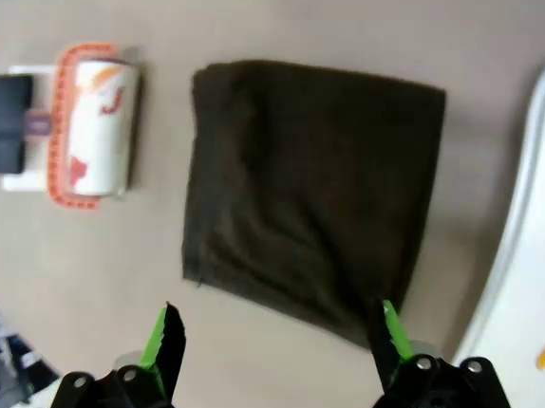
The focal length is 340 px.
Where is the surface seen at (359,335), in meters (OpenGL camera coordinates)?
(0.056, -0.083, -0.206)

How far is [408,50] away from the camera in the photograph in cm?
18.5

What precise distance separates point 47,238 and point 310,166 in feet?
1.160

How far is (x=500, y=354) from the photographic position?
176mm

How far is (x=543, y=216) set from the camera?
0.159 meters

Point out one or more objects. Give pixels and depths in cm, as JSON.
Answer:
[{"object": "cloth", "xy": [314, 188], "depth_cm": 20.8}]

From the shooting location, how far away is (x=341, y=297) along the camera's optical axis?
207 millimetres

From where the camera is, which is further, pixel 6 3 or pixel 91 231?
pixel 6 3

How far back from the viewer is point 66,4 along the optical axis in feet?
1.038

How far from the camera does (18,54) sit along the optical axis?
0.377 meters

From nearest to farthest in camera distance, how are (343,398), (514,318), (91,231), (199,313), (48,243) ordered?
(514,318)
(343,398)
(199,313)
(91,231)
(48,243)

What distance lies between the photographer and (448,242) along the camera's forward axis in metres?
0.190

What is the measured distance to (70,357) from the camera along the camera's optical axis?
1.310ft

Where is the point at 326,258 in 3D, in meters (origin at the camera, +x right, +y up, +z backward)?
(0.033, -0.033, -0.209)

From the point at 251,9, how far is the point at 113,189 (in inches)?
6.95

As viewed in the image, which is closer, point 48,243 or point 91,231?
point 91,231

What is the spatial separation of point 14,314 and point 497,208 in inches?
27.35

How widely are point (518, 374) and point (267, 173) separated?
0.222m
